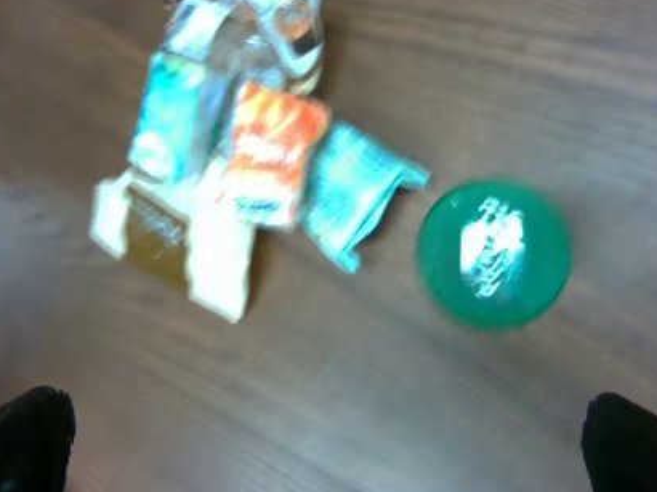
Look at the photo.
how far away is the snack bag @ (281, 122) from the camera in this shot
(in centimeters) The camera is 28.6 centimeters from the snack bag @ (281, 122).
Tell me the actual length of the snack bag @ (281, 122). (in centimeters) Around 7.4 centimeters, longest side.
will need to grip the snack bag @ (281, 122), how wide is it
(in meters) The snack bag @ (281, 122): about 0.043 meters.
